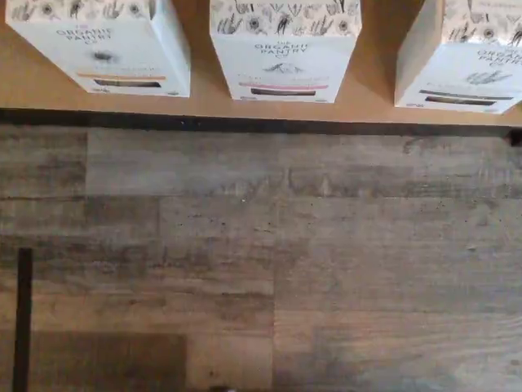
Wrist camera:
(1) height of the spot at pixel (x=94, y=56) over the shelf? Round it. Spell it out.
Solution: eleven centimetres
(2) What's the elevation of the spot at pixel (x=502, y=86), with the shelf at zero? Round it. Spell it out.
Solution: ten centimetres
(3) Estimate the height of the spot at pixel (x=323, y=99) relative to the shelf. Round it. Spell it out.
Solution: two centimetres
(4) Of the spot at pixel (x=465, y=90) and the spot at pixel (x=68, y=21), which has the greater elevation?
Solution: the spot at pixel (x=68, y=21)
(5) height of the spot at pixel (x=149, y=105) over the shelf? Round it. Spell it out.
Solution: zero centimetres
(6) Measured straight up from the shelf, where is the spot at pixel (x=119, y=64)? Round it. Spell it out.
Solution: nine centimetres
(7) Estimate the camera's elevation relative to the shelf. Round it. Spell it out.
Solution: fifty-seven centimetres
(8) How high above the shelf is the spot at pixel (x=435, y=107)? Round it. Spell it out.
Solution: two centimetres
